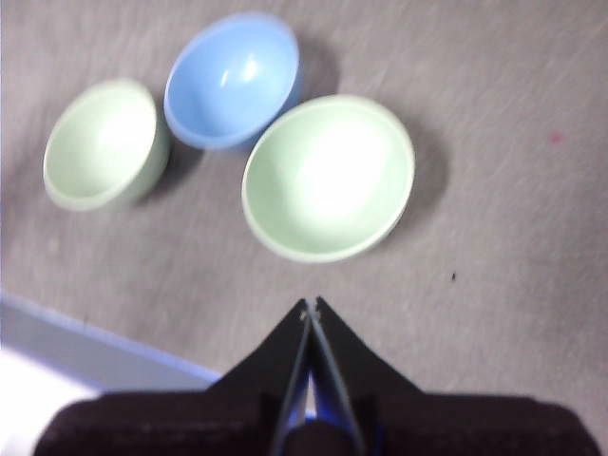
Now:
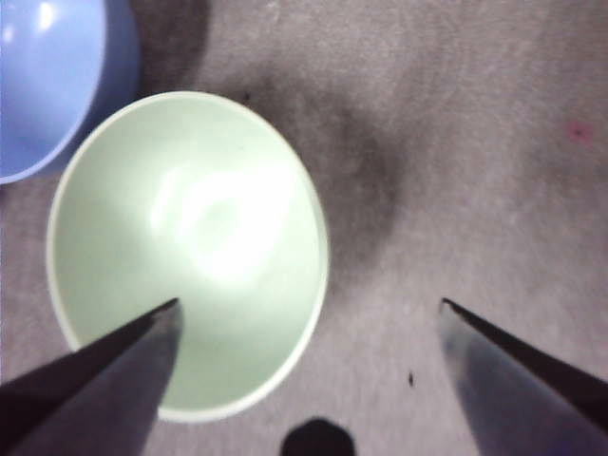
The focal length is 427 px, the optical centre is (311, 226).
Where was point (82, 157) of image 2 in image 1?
[272, 132]
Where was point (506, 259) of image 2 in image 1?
[514, 204]
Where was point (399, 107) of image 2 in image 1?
[451, 125]
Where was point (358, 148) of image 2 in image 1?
[426, 146]
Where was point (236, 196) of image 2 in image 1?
[347, 170]
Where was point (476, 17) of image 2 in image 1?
[495, 82]
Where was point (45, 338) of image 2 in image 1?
[198, 261]
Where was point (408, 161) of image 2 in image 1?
[455, 152]
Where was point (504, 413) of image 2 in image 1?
on the gripper
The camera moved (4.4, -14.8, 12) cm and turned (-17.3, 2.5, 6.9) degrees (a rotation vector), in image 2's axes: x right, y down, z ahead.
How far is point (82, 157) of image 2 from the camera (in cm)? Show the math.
In image 1: (272, 132)
Lens distortion: small
Without the rotation = (272, 132) rotated by (17.3, -2.5, -6.9) degrees = (226, -11)
Disparity in y = -11 - 157 = -168 px
Pixels from centre = -11 - 226 = -237 px
Depth = (focal length * move down - pixels from centre * move ahead) / disparity = (427 * (-14.8) - (-237) * 12) / (-168) = (-6319.6 - (-2844)) / (-168) = -3475.6 / (-168) = 20.7 cm
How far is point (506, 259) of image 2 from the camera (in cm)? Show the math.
In image 1: (514, 204)
Lens distortion: small
Without the rotation = (514, 204) rotated by (17.3, -2.5, -6.9) degrees = (493, 45)
Disparity in y = 45 - 259 = -214 px
Pixels from centre = 45 - 226 = -181 px
Depth = (focal length * move down - pixels from centre * move ahead) / disparity = (427 * (-14.8) - (-181) * 12) / (-214) = (-6319.6 - (-2172)) / (-214) = -4147.6 / (-214) = 19.4 cm
